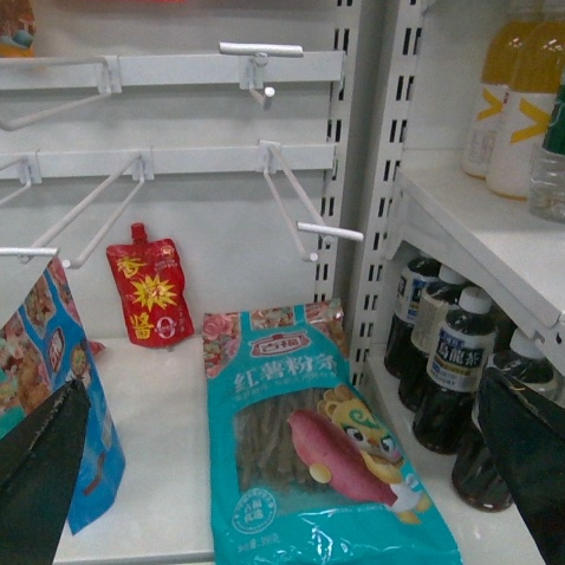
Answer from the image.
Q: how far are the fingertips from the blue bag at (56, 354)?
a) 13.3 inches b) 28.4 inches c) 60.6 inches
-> a) 13.3 inches
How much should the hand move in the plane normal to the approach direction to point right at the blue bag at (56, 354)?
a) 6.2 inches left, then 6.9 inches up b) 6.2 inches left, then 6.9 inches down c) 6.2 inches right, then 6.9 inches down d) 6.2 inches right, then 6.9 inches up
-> b) 6.2 inches left, then 6.9 inches down
